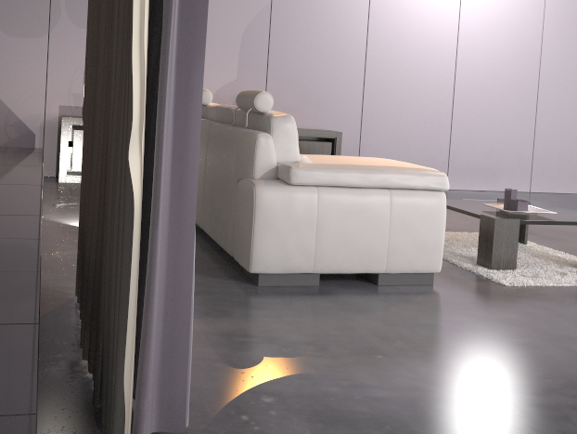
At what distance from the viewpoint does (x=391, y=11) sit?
803cm

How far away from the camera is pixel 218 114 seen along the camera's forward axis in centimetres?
490

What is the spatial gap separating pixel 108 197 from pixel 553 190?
7.78 metres

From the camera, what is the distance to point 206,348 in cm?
273

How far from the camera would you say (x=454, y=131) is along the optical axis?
8.42 metres

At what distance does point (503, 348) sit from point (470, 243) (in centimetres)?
220

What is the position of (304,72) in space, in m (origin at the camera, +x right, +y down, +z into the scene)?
(0.16, -1.39, 7.88)

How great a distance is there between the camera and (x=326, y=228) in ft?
12.0

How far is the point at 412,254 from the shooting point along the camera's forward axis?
3.79 metres

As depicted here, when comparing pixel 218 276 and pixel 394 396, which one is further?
pixel 218 276

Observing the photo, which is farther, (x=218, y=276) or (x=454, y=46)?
(x=454, y=46)

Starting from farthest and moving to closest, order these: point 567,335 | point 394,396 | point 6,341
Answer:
point 567,335
point 394,396
point 6,341

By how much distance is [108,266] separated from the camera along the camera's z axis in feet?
6.00

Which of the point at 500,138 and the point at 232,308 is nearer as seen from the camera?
the point at 232,308

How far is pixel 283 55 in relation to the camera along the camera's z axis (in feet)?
25.6

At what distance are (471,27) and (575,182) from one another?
2109mm

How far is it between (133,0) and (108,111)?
0.64 m

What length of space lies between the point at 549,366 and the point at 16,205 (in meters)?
2.22

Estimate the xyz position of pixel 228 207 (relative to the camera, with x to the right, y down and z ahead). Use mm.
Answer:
(-287, -46, 3975)

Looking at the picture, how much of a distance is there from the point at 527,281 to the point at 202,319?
180cm

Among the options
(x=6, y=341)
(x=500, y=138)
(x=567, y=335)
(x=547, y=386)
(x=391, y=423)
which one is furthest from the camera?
(x=500, y=138)

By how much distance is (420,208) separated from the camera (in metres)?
3.77

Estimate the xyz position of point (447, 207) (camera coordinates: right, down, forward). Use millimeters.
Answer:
(925, -55, 4766)
